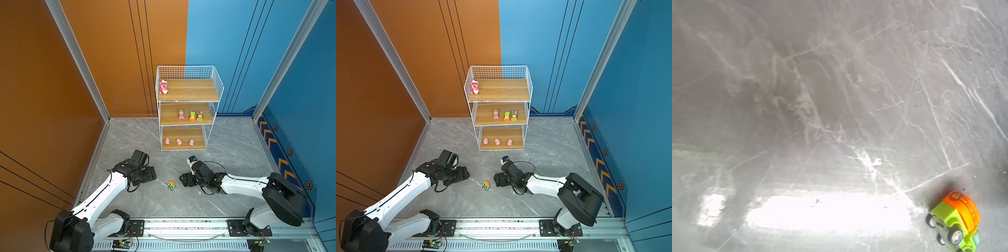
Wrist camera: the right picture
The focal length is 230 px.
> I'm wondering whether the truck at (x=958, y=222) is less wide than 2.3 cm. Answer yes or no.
no
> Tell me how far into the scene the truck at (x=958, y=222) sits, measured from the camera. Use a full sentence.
Measured from the camera, the truck at (x=958, y=222) is 7.3 in away.
